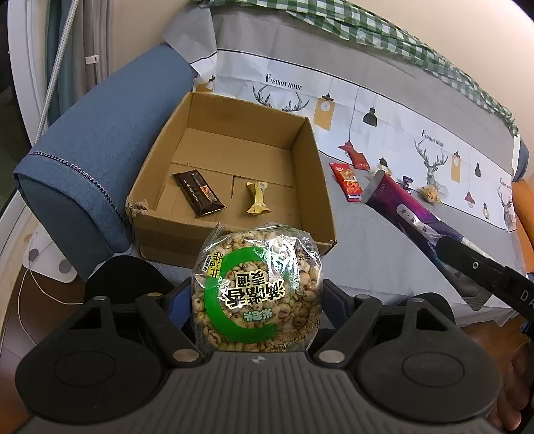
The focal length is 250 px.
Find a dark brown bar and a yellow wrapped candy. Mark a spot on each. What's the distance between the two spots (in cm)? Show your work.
Dark brown bar: pixel (198, 193), depth ≈ 41.8 cm
Yellow wrapped candy: pixel (257, 197), depth ≈ 42.0 cm
Difference across the image ≈ 10.3 cm
Depth difference = 42.0 - 41.8 = 0.2 cm
Straight-line distance = sqrt(difference across the image^2 + depth difference^2) = sqrt(10.3^2 + 0.2^2) = 10.3 cm
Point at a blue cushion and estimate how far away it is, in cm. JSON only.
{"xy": [97, 160], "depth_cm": 27.9}
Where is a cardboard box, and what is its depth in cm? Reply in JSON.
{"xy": [167, 236], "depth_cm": 31.1}
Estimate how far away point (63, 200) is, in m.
0.240
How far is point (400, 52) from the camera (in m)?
0.595
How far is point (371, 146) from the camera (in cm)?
74.2
